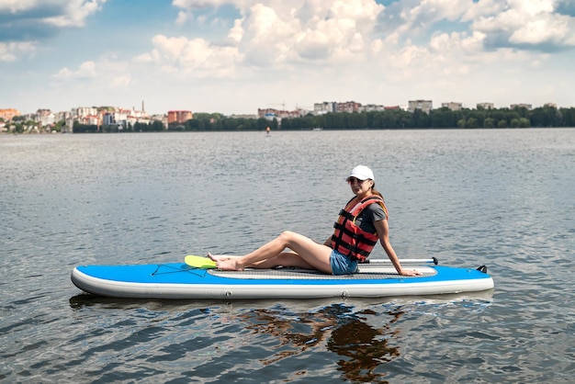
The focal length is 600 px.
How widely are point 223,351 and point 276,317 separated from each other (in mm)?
1380

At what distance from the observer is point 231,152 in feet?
226

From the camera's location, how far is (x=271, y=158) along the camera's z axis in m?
55.2

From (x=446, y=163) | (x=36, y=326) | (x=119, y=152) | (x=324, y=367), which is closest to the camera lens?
(x=324, y=367)

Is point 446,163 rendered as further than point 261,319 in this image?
Yes

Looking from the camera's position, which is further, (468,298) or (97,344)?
(468,298)

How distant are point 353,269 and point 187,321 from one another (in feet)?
9.06

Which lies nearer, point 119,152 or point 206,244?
point 206,244

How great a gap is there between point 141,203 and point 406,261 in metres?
15.0

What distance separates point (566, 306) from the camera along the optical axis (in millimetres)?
9641

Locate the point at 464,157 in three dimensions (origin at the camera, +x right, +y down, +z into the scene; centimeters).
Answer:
(1514, -295, 5109)

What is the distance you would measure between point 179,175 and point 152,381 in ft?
97.7

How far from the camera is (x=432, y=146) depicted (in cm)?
7706

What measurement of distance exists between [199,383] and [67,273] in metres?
6.16

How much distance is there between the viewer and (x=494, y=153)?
5641 centimetres

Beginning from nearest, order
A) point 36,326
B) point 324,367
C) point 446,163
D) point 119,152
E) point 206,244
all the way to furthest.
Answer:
point 324,367 → point 36,326 → point 206,244 → point 446,163 → point 119,152

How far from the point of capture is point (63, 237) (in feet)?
52.8

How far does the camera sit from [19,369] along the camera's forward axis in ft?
24.6

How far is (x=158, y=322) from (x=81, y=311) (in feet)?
4.87

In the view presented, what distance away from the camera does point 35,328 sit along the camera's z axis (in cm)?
893

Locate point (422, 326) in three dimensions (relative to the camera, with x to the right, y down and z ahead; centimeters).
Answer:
(200, 199, 881)

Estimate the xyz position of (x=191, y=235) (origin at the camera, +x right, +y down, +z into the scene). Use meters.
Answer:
(-2.61, 1.19, 16.22)

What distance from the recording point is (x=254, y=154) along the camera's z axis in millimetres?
63250
